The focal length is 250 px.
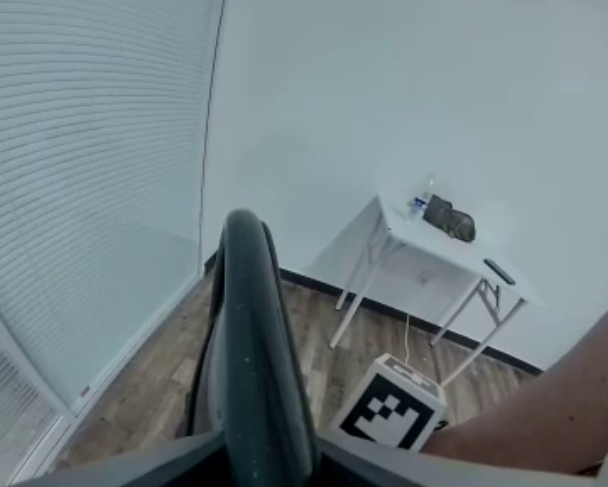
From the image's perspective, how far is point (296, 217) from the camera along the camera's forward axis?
1617 millimetres

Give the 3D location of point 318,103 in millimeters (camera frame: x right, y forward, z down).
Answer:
(88, 1341, -739)

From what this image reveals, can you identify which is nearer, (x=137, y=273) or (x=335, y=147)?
(x=137, y=273)

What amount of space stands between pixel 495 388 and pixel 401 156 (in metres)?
1.706

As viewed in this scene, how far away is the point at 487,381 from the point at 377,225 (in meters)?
1.397

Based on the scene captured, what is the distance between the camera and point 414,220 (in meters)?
1.184

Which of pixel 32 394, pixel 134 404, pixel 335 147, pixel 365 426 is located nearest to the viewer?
pixel 365 426

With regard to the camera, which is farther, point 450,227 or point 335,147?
point 335,147

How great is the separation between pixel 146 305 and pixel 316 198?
43.57 inches

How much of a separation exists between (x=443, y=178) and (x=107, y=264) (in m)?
1.656

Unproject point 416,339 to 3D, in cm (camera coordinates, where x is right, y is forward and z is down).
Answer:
(81.4, 167.3, 63.8)

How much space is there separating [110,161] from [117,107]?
0.551 feet

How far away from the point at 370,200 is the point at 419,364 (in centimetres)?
106.3

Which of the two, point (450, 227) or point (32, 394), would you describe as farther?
point (450, 227)

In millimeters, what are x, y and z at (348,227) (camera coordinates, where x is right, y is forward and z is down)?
(272, 1592, -101)

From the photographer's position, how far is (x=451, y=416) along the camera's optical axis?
117.1 cm

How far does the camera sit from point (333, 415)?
3.286 ft

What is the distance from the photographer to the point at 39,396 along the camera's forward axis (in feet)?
1.442

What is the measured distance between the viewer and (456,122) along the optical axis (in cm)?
128.2

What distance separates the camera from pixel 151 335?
1080 mm

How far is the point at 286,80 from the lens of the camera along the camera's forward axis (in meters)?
1.304

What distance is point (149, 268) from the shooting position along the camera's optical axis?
3.338 feet

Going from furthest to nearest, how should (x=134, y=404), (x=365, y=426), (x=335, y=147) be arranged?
(x=335, y=147) → (x=134, y=404) → (x=365, y=426)
